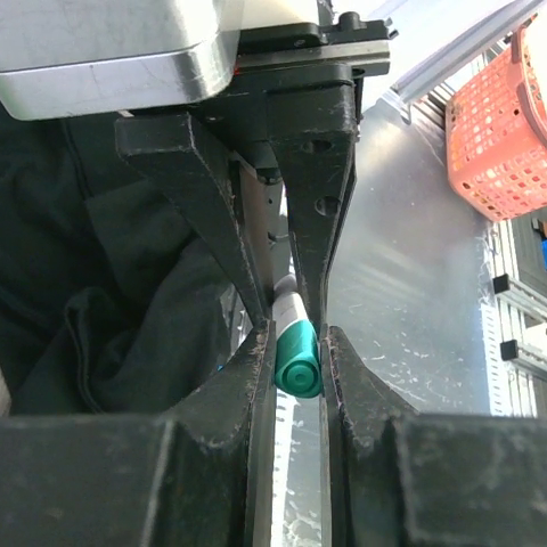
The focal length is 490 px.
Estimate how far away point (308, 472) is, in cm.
45.8
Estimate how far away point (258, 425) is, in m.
0.079
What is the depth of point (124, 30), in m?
0.072
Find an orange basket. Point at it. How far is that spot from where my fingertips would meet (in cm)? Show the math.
Where the fingertips would meet: pixel (294, 335), depth ≈ 14.9 cm
Orange basket: pixel (506, 173), depth ≈ 74.0 cm
Forward = object depth - fingertip depth = 74.0 - 14.9 = 59.1 cm
Right of the fingertips ≈ 31.0 cm
Down from the fingertips ≈ -17.3 cm
Total distance = sqrt(forward^2 + right^2 + down^2) = sqrt(59.1^2 + 31.0^2 + (-17.3)^2) = 68.9 cm
